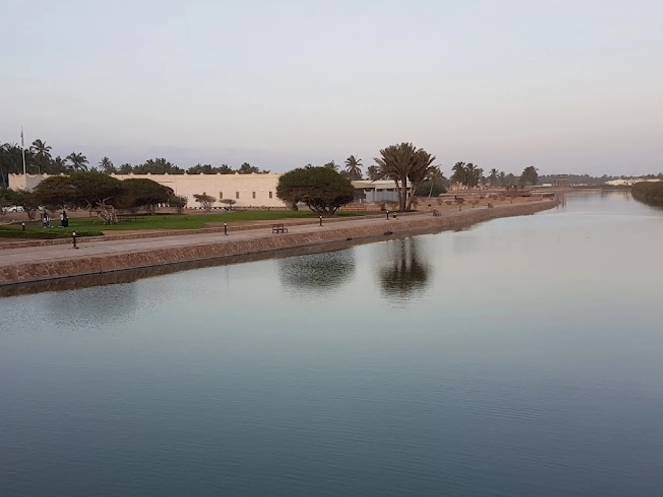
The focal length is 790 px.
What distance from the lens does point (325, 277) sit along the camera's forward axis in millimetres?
51036

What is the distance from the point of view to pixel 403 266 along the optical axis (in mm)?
58064

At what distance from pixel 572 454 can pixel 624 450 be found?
1.35m

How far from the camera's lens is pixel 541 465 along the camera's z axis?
17.1 m

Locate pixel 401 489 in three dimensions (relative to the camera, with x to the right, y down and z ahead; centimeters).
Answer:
(143, 490, 1575)

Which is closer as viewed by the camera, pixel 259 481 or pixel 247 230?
pixel 259 481

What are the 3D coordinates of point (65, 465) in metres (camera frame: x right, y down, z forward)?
(-5.92, 4.84, 17.21)

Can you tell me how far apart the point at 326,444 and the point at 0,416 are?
9232mm

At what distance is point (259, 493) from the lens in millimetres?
15515

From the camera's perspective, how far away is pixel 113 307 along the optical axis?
38.7 meters

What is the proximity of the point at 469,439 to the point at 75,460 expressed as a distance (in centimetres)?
922

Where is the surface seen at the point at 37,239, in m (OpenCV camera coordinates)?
(-22.08, -0.62, 58.84)

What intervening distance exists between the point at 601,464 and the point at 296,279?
33.7 metres

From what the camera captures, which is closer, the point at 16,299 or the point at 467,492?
the point at 467,492

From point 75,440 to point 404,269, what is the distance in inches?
1535

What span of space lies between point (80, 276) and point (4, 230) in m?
16.2

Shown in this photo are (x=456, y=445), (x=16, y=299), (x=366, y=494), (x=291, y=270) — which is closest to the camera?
(x=366, y=494)

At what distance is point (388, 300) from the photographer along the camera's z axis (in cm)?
4154

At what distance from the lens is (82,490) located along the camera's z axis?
15.7 meters

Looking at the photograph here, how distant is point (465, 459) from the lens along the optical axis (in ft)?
57.1

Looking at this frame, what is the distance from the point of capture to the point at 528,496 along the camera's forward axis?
1545cm

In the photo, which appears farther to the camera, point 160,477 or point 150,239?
point 150,239

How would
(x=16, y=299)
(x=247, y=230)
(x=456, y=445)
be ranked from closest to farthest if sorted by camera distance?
(x=456, y=445)
(x=16, y=299)
(x=247, y=230)
